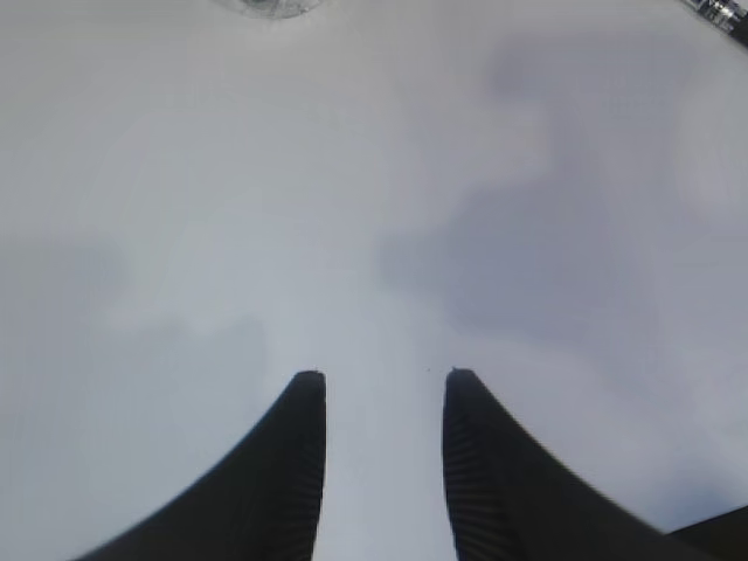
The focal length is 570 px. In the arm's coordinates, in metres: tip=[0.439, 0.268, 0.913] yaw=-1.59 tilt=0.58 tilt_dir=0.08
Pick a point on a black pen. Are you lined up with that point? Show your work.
Black pen: at (731, 26)
Spot straight below the gripper: (400, 398)
Offset right in the picture ≈ 0.155 m
Offset up in the picture ≈ 0.172 m
Picture right, in the arm's axes = (cos(yaw), sin(yaw)) = (cos(-1.59), sin(-1.59)) = (-0.019, -1.000)
Picture up, in the arm's axes = (-sin(yaw), cos(yaw)) = (1.000, -0.019)
Move = offset right × picture right + offset up × picture up = 0.155 × (-0.019, -1.000) + 0.172 × (1.000, -0.019) = (0.169, -0.158) m
New position = tip + move = (0.439, 0.268) + (0.169, -0.158) = (0.608, 0.110) m
Distance to move = √(0.169² + (-0.158)²) = 0.231 m
Lined up (within 0.02 m)? 0.231 ≥ 0.02, so no
